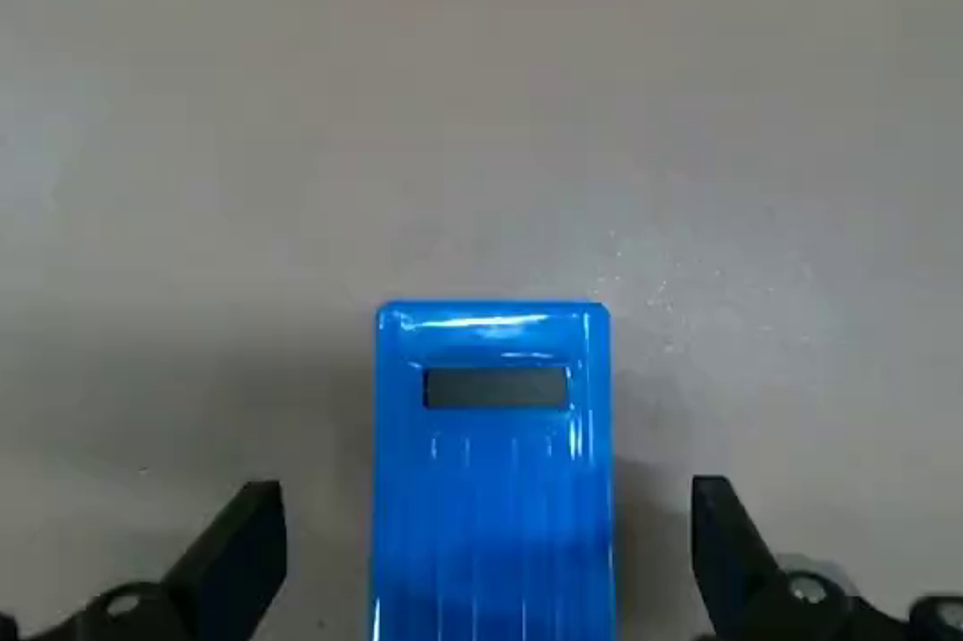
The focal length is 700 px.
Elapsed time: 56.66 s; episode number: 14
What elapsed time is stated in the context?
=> The stated elapsed time is 56.66 s.
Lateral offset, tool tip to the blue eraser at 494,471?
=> 1 mm right.
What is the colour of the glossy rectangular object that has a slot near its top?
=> The glossy rectangular object is blue.
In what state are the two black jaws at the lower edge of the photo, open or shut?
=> Open
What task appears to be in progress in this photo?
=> Positioning to grasp an object
